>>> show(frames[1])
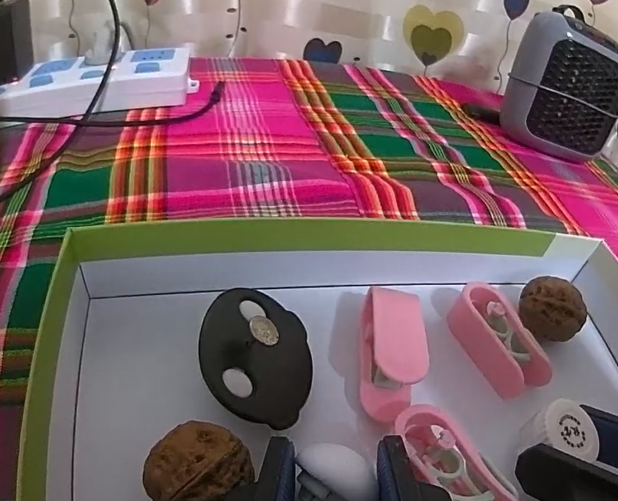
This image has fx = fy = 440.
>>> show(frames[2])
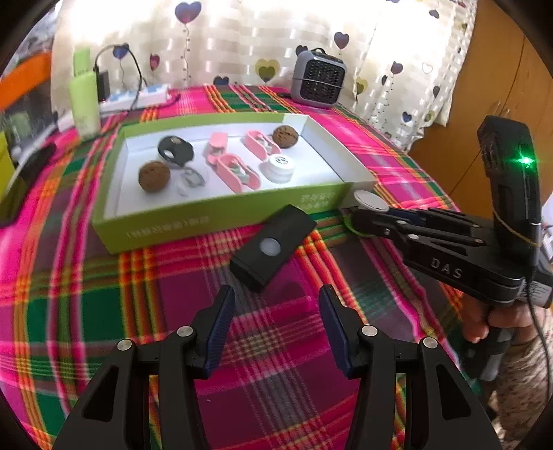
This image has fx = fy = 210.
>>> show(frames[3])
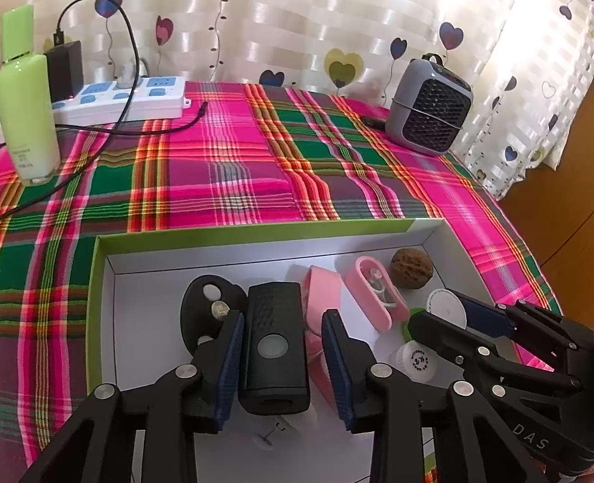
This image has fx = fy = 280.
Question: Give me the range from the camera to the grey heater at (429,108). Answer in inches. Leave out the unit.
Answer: 12.0

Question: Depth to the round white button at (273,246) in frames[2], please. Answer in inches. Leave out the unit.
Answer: 5.3

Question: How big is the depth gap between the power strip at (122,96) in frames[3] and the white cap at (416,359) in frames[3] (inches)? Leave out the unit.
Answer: 3.4

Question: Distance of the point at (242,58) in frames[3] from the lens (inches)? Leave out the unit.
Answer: 13.8

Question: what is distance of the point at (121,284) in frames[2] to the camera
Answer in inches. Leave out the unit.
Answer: 4.5

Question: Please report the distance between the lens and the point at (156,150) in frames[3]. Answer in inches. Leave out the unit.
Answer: 8.5

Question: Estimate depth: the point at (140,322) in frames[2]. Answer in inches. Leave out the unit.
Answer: 4.1

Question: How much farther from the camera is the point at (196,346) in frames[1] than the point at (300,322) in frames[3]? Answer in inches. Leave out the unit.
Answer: 1.4

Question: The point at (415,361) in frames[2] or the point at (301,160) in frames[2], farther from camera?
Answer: point at (301,160) in frames[2]

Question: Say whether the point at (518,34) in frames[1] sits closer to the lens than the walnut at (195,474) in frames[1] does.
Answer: no

